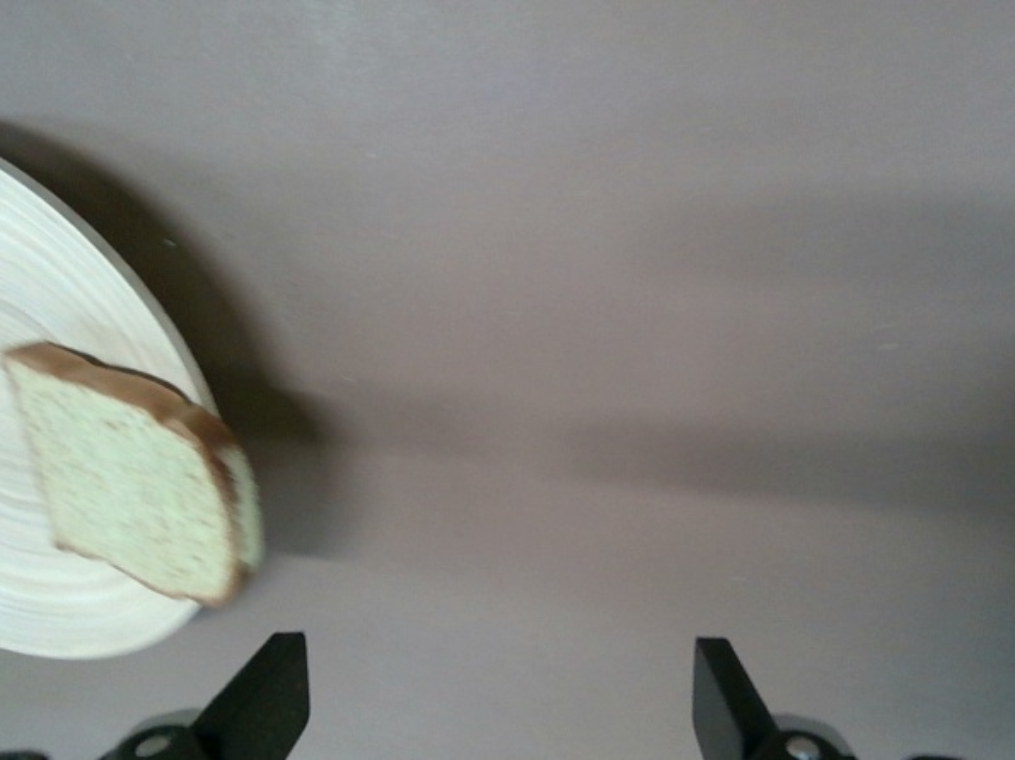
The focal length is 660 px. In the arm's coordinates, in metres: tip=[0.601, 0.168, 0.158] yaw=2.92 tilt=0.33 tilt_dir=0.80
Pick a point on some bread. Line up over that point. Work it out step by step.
Bread: at (145, 477)
Going straight down, the gripper lands at: (582, 411)
Gap right in the picture ≈ -0.194 m
Gap up in the picture ≈ -0.023 m
Picture right, in the arm's axes = (cos(yaw), sin(yaw)) = (cos(2.92), sin(2.92)) = (-0.976, 0.220)
Picture up, in the arm's axes = (-sin(yaw), cos(yaw)) = (-0.220, -0.976)
Move = gap right × picture right + gap up × picture up = -0.194 × (-0.976, 0.220) + (-0.023) × (-0.220, -0.976) = (0.194, -0.020) m
New position = tip + move = (0.601, 0.168) + (0.194, -0.020) = (0.795, 0.148) m
Distance to move = √(0.194² + (-0.020)²) = 0.195 m
Lined up already (within 0.02 m)? 0.195 ≥ 0.02, so no
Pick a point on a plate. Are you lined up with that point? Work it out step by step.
Plate: at (70, 293)
Going straight down, the gripper lands at: (582, 411)
Gap right in the picture ≈ -0.232 m
Gap up in the picture ≈ 0.055 m
Picture right, in the arm's axes = (cos(yaw), sin(yaw)) = (cos(2.92), sin(2.92)) = (-0.976, 0.220)
Picture up, in the arm's axes = (-sin(yaw), cos(yaw)) = (-0.220, -0.976)
Move = gap right × picture right + gap up × picture up = -0.232 × (-0.976, 0.220) + 0.055 × (-0.220, -0.976) = (0.214, -0.105) m
New position = tip + move = (0.601, 0.168) + (0.214, -0.105) = (0.815, 0.063) m
Distance to move = √(0.214² + (-0.105)²) = 0.238 m
Lined up (within 0.02 m)? 0.238 ≥ 0.02, so no
